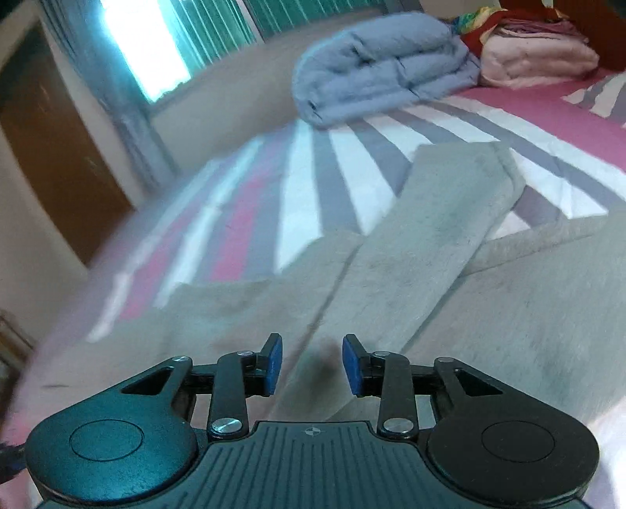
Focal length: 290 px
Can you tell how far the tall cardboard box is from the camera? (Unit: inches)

This photo doesn't show any tall cardboard box.

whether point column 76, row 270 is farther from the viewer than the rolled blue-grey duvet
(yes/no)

yes

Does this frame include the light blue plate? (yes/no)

no

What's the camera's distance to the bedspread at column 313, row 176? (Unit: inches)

17.1 inches

